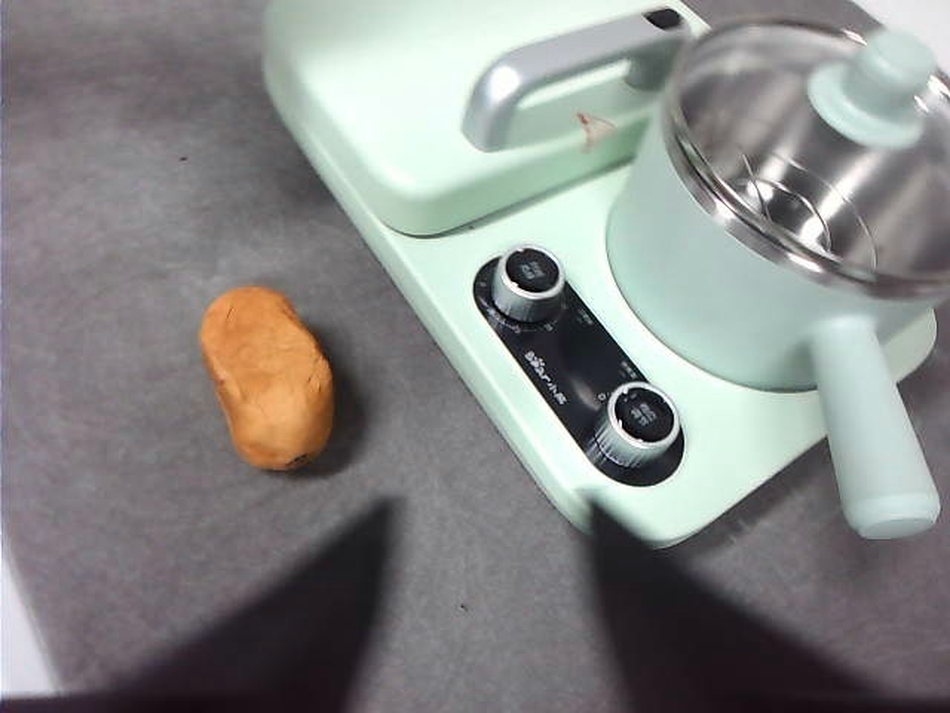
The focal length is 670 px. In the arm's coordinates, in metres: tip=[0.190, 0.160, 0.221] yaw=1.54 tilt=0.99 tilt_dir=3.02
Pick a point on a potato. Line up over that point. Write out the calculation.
Potato: at (269, 376)
Where the gripper would land: (415, 694)
Gap right in the image ≈ -0.078 m
Gap up in the image ≈ 0.118 m
Image right, in the arm's axes = (cos(yaw), sin(yaw)) = (cos(1.54), sin(1.54)) = (0.031, 1.000)
Image up, in the arm's axes = (-sin(yaw), cos(yaw)) = (-1.000, 0.031)
Move = gap right · image right + gap up · image up = -0.078 · (0.031, 1.000) + 0.118 · (-1.000, 0.031) = (-0.120, -0.074) m
Target = tip + move = (0.190, 0.160) + (-0.120, -0.074) = (0.070, 0.086) m
Length of the move = √((-0.120)² + (-0.074)²) = 0.141 m
Lined up before moving (within 0.02 m)? 0.141 ≥ 0.02, so no
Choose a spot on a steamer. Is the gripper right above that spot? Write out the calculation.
Steamer: at (729, 281)
Where the gripper would land: (415, 694)
Gap right in the image ≈ 0.114 m
Gap up in the image ≈ 0.143 m
Image right, in the arm's axes = (cos(yaw), sin(yaw)) = (cos(1.54), sin(1.54)) = (0.031, 1.000)
Image up, in the arm's axes = (-sin(yaw), cos(yaw)) = (-1.000, 0.031)
Move = gap right · image right + gap up · image up = 0.114 · (0.031, 1.000) + 0.143 · (-1.000, 0.031) = (-0.139, 0.118) m
Target = tip + move = (0.190, 0.160) + (-0.139, 0.118) = (0.051, 0.278) m
Length of the move = √((-0.139)² + 0.118²) = 0.182 m
Lined up (within 0.02 m)? 0.182 ≥ 0.02, so no
